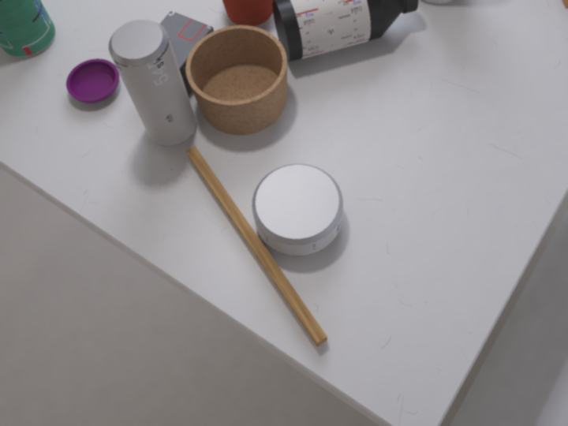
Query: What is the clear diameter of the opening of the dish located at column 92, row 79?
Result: 5 cm.
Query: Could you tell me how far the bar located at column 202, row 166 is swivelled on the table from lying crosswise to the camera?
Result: 57°.
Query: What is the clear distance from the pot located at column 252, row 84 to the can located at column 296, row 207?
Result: 7 cm.
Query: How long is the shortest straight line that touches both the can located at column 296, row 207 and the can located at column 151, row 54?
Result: 11 cm.
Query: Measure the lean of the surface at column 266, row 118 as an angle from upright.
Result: 4°.
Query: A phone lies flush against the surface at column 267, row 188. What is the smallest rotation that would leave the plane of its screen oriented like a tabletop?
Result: 0°.
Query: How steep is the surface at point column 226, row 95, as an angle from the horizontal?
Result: 0°.
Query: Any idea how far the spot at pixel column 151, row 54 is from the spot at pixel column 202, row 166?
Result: 13 cm.
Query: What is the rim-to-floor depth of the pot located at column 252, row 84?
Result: 5 cm.
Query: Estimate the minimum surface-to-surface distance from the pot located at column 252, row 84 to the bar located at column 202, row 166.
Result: 3 cm.
